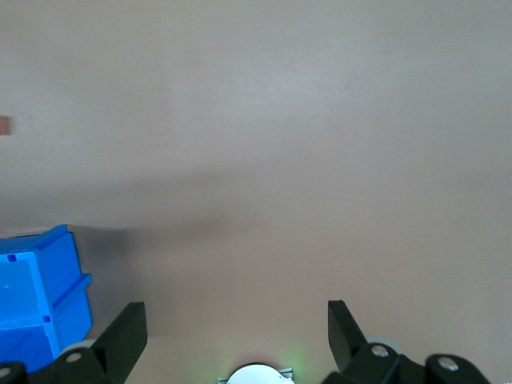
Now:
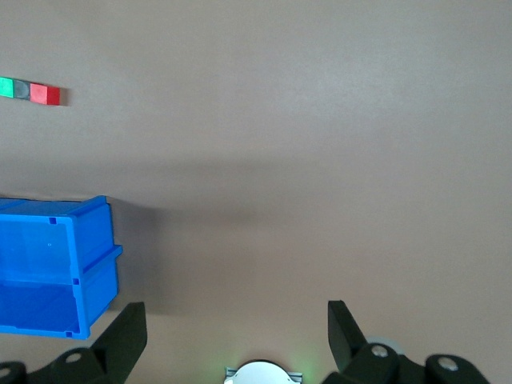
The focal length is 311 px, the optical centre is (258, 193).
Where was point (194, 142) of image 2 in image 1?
[155, 157]
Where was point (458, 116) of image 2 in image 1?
[397, 104]
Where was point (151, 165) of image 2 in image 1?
[112, 186]
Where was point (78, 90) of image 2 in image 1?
[20, 117]
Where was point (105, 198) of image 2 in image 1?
[66, 226]
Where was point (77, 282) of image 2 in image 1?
[48, 320]
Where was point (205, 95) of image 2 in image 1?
[159, 109]
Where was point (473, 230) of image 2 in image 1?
[425, 205]
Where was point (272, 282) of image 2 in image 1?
[251, 284]
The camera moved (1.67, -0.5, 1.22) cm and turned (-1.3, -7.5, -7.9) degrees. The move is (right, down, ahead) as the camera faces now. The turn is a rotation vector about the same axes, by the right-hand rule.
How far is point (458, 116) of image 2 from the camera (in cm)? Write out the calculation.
In image 1: (397, 104)
Lens distortion: small
With the camera's turn undone = (397, 104) rotated by (1.3, 7.5, 7.9) degrees = (463, 114)
Shift in x = 463 - 458 = 5 px, too small to triangulate
Estimated depth ≈ 56.5 cm
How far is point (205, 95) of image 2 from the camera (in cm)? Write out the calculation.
In image 1: (159, 109)
Lens distortion: small
With the camera's turn undone = (159, 109) rotated by (1.3, 7.5, 7.9) degrees = (214, 94)
Shift in x = 214 - 205 = 9 px, too small to triangulate
Estimated depth ≈ 60.7 cm
